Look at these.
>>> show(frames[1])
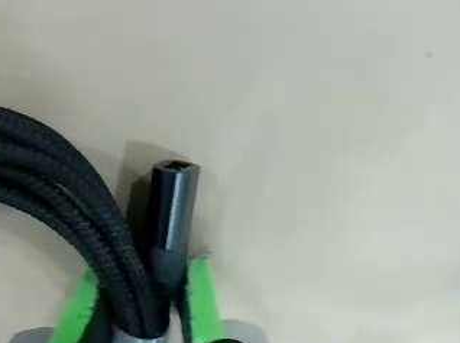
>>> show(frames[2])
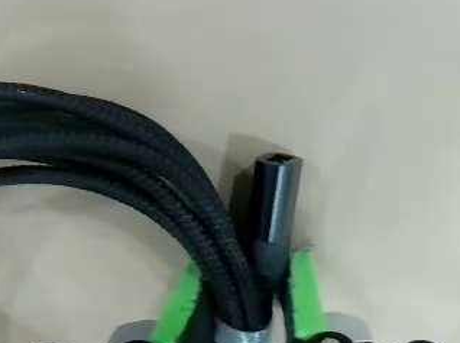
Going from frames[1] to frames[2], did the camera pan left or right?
left
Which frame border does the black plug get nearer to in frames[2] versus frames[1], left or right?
right
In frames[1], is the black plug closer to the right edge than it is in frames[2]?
no
